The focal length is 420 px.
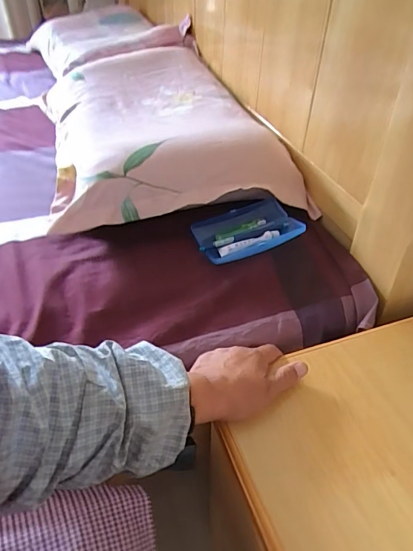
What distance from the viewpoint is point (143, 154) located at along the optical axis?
67.0cm

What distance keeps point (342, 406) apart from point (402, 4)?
1.616ft

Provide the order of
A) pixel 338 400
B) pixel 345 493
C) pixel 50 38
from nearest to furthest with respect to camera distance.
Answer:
pixel 345 493 < pixel 338 400 < pixel 50 38

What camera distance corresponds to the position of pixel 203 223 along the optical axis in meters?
0.67

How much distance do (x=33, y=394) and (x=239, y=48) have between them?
2.972ft

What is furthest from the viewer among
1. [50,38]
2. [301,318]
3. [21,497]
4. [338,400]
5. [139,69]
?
[50,38]

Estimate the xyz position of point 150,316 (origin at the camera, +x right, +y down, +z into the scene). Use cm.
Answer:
(-7.2, 5.3, 54.4)

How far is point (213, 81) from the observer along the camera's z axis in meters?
0.97

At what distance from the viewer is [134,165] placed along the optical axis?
2.159 ft

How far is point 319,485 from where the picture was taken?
15.71 inches

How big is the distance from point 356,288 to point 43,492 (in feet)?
1.49

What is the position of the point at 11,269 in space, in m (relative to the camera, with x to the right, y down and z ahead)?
(-0.279, -0.009, 0.606)

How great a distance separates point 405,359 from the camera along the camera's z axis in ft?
1.64

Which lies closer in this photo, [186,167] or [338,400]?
[338,400]

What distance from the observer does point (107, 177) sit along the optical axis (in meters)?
0.64

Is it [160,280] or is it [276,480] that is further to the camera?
[160,280]

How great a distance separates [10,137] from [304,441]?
0.87 m

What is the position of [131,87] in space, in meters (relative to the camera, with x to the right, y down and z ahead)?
(-0.171, -0.426, 0.962)

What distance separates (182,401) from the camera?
1.202ft

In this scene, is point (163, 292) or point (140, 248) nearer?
point (163, 292)

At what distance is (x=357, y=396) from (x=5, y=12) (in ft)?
7.75

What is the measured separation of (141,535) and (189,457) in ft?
0.36

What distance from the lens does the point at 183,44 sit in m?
1.14
